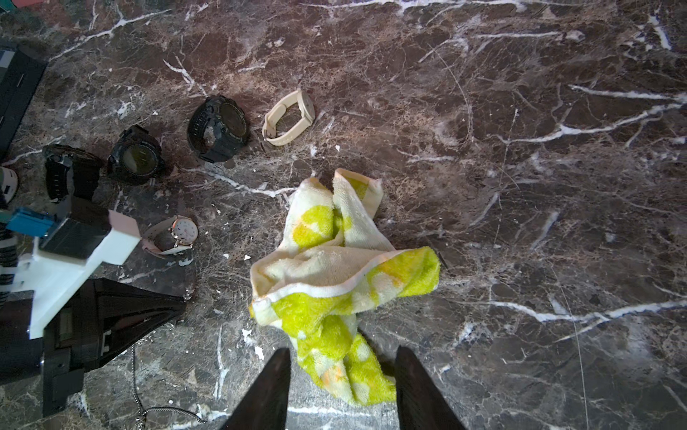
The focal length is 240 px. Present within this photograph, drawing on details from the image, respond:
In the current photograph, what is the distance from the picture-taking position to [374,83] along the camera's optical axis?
29.4 centimetres

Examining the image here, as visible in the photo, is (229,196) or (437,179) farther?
(229,196)

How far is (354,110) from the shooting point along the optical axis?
29.3 cm

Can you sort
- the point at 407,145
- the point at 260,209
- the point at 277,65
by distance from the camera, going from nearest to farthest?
the point at 407,145, the point at 260,209, the point at 277,65

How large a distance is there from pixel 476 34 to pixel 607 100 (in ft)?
0.48

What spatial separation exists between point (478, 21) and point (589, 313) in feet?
1.01

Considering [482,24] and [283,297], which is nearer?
[283,297]

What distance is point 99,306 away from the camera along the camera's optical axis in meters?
0.20

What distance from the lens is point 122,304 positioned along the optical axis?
0.22 meters

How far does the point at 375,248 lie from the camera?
0.23 meters

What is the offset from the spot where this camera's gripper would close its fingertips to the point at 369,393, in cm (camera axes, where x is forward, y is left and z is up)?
(12.9, -2.7, -10.0)

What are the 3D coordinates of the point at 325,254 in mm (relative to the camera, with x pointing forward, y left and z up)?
(196, 12, -25)

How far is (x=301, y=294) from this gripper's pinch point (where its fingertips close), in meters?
0.09

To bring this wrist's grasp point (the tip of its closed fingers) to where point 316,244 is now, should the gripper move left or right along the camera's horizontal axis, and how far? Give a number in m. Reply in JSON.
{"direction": "left", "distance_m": 0.023}

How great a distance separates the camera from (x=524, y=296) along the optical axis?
0.22m

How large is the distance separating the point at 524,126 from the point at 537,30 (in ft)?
0.36

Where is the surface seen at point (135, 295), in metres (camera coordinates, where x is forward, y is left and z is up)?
(0.232, 0.197, -0.067)

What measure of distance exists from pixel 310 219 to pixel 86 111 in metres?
0.44

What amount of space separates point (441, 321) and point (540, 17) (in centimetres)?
32.9

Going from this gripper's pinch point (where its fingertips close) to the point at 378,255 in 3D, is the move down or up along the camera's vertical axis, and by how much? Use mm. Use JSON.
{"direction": "up", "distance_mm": 22}

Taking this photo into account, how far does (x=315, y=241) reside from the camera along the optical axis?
233mm

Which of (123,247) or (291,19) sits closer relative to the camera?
(123,247)

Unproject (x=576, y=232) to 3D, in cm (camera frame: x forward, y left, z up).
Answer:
(22.5, -22.2, -0.9)

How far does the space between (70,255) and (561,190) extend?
41.0cm

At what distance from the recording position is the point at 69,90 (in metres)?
0.40

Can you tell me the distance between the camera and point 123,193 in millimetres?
341

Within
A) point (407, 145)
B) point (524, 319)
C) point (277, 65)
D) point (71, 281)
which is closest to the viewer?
point (71, 281)
